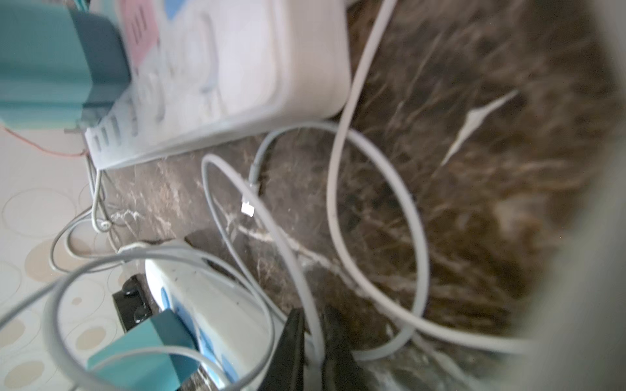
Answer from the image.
In this image, the long white power strip at (240, 68) sits on the gripper's left.
Horizontally, the teal plug at (155, 372) is offset from the gripper to the left.
To line the gripper up with the teal plug at (155, 372) in its own frame, it must move 69 millimetres down.
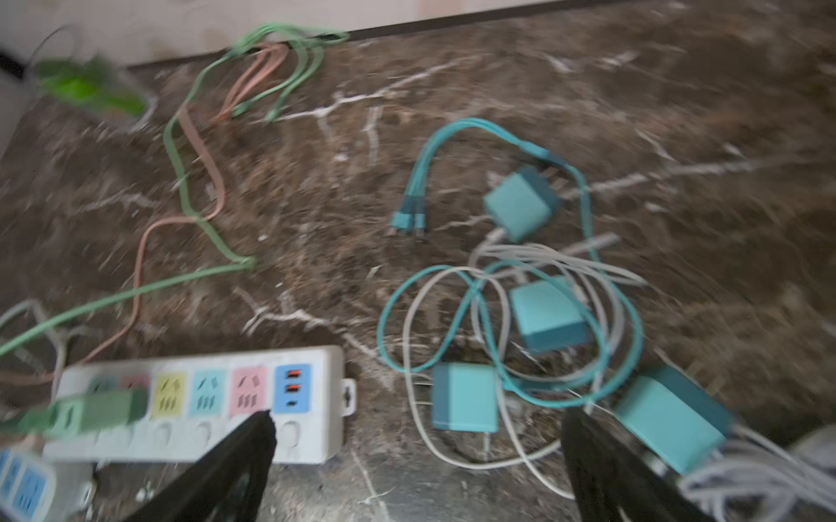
In this image, the free yellow socket sits on the gripper's left.
Horizontally, the white power strip at (207, 392) is offset from the gripper to the left.
